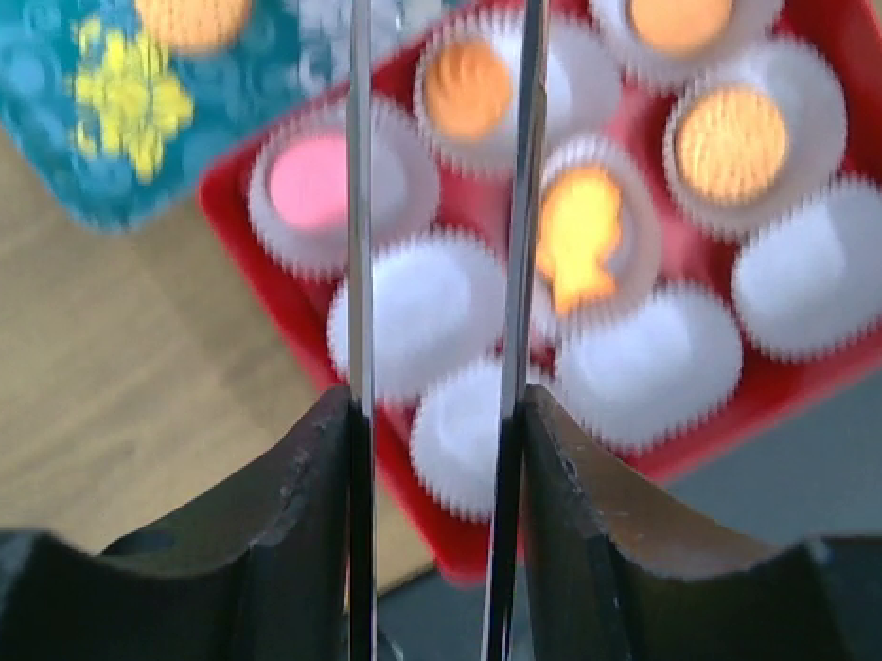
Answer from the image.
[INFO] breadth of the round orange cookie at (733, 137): 5 centimeters
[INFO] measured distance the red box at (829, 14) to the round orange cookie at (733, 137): 6 centimeters
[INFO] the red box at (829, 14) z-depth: 28 centimeters
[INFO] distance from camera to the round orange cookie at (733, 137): 32 centimeters
